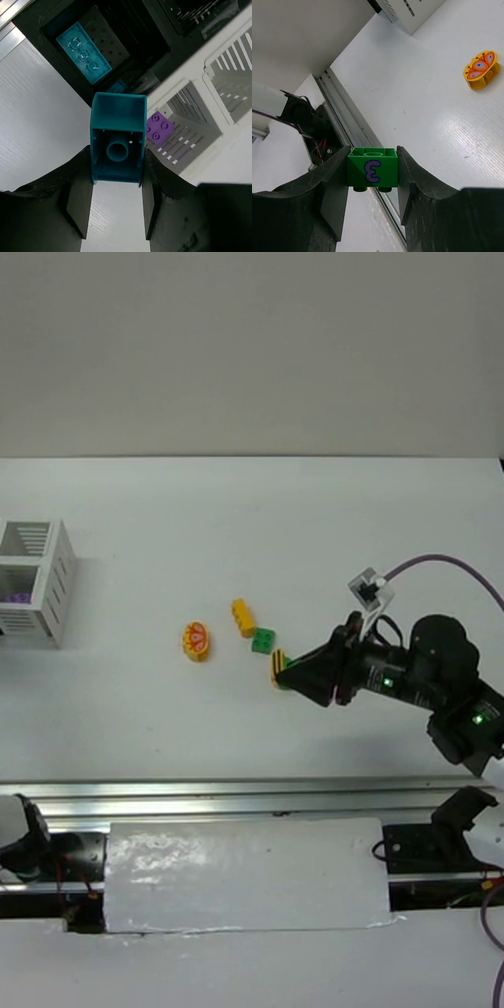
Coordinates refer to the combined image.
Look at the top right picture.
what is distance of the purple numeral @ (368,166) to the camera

Approx. 124 mm.

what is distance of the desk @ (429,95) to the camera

Approx. 421 mm.

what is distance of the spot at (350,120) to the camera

Approx. 541 mm.

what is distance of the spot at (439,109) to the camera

Approx. 397 mm.

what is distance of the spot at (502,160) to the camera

Approx. 299 mm.

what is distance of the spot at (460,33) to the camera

Approx. 435 mm.

